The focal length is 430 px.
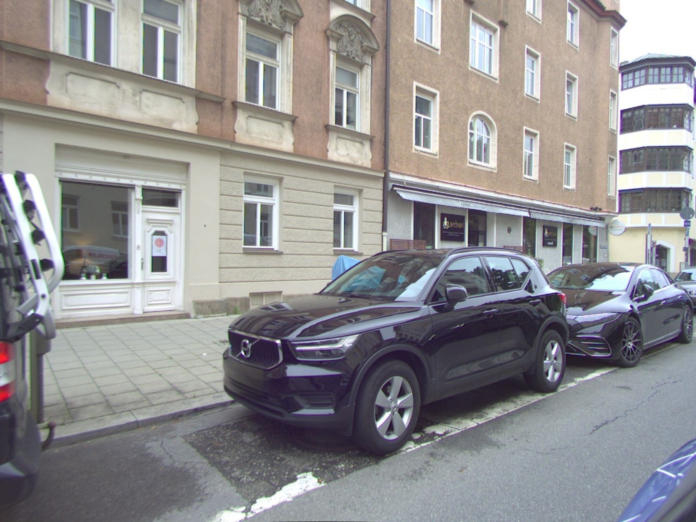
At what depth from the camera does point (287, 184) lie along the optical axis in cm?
1077

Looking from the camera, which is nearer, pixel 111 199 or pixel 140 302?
pixel 140 302

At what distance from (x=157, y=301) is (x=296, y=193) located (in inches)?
165

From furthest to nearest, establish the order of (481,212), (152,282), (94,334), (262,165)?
(481,212) → (262,165) → (152,282) → (94,334)

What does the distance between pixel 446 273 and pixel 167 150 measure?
6984 mm

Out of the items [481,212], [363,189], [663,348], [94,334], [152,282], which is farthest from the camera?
[481,212]

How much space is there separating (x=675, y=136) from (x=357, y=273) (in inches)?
1591

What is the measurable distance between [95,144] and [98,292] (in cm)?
276

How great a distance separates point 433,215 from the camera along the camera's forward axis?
587 inches

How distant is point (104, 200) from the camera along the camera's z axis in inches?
506

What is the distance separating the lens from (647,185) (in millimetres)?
35424

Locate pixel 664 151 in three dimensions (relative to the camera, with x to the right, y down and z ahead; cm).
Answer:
(2480, -831, 3531)

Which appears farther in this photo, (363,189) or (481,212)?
(481,212)

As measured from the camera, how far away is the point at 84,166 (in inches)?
312

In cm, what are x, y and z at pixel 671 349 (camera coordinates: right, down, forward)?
(559, 146, 784)

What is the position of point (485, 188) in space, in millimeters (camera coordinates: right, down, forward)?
(5074, -2590, 16341)

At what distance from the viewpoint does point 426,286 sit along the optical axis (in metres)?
4.01

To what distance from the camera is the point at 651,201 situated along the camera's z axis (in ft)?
117

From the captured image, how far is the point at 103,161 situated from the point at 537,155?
57.1ft

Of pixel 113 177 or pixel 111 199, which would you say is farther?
pixel 111 199

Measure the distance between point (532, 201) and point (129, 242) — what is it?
1594cm

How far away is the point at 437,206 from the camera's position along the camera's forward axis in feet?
48.2

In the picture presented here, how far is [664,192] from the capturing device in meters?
35.6
